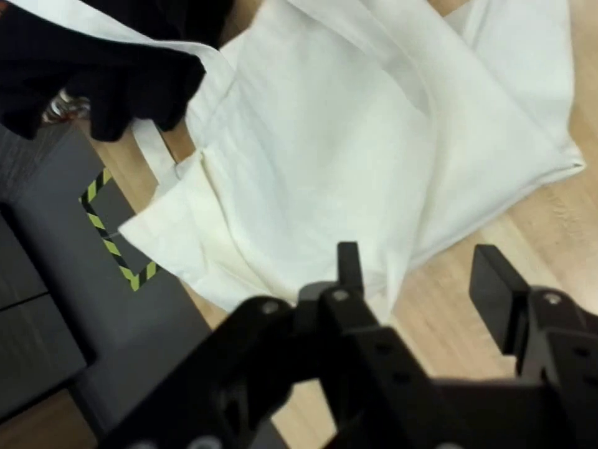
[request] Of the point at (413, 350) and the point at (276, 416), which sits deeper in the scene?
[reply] point at (276, 416)
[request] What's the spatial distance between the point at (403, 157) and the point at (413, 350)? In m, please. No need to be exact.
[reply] 0.2
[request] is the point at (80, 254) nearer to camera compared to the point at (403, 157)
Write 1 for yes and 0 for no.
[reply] 0
